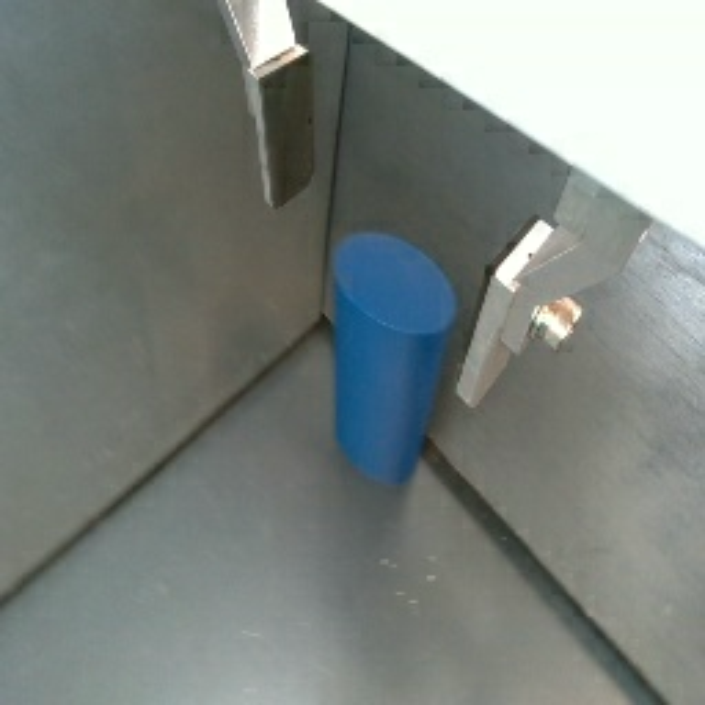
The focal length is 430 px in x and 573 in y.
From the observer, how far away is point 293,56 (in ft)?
0.433

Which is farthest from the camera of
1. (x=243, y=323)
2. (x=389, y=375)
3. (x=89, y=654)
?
(x=243, y=323)

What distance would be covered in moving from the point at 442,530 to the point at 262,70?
0.186 meters

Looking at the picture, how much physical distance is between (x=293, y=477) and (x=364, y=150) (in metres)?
0.159

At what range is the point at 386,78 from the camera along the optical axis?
269 millimetres

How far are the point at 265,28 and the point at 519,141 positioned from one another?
156 millimetres

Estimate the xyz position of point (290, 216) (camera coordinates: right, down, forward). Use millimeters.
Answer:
(-34, -66, 271)

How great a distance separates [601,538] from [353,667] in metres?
0.124

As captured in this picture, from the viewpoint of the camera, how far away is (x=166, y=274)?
0.771ft

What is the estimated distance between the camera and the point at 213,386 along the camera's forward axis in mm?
252

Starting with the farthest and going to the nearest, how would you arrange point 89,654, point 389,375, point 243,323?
point 243,323, point 89,654, point 389,375

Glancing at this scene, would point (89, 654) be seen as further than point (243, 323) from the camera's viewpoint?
No

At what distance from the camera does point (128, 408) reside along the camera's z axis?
228mm

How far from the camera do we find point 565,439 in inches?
8.23

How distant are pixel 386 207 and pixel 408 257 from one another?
0.092 m

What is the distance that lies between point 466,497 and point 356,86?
20.4 cm

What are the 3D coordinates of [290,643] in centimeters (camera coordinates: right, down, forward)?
(-2.6, 10.3, 20.4)

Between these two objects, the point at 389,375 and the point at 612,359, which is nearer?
the point at 389,375

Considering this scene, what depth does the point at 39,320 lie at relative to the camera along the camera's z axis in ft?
0.676

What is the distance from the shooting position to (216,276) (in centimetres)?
24.9

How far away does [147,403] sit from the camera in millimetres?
233

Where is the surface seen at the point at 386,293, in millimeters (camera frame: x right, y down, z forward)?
(17, -19, 172)
